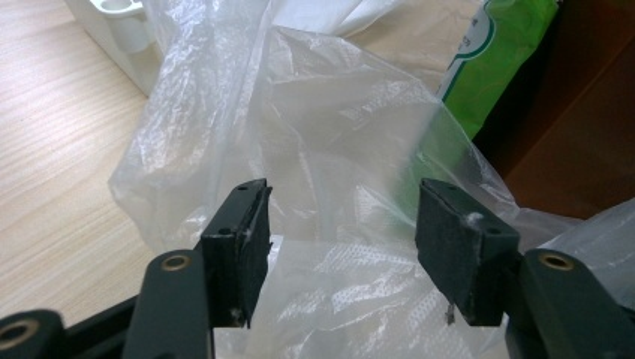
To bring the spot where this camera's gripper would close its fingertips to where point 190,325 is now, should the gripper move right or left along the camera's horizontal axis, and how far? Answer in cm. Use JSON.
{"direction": "left", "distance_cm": 3.0}

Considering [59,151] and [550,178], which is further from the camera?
[59,151]

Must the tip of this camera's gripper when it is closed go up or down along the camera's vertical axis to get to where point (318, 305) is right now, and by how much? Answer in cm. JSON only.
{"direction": "down", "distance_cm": 5.7}

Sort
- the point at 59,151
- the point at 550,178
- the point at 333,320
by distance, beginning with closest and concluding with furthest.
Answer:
the point at 550,178 < the point at 333,320 < the point at 59,151

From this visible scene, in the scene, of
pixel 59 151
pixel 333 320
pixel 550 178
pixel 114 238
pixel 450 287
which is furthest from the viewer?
pixel 59 151

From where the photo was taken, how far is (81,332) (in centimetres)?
5.9

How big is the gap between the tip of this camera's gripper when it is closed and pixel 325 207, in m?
0.085

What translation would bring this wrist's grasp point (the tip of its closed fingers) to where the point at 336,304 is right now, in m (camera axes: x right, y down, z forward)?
(0.000, 0.057, 0.053)

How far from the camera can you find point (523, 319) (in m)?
0.062

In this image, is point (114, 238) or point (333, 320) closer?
point (333, 320)

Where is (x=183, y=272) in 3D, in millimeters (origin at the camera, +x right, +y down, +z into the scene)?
(-26, 18, 63)

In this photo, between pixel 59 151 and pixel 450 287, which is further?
pixel 59 151

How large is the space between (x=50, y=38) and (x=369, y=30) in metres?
0.292

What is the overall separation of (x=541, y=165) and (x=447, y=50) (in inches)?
7.08

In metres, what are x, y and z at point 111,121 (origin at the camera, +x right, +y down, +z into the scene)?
(-0.150, -0.042, 0.235)

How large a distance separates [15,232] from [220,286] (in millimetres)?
185

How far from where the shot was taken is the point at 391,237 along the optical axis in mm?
189

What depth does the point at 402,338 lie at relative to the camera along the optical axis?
0.161 m

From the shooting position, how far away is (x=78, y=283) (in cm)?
16.7

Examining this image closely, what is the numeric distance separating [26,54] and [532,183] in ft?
1.238

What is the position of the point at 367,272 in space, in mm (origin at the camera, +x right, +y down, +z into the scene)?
(27, 51, 176)

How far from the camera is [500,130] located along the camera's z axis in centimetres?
13.9

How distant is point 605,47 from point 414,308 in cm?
13.3

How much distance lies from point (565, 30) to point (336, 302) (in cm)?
14.7

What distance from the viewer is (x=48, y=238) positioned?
0.180 metres

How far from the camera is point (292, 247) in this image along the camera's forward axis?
18.5 cm

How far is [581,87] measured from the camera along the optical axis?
9.6cm
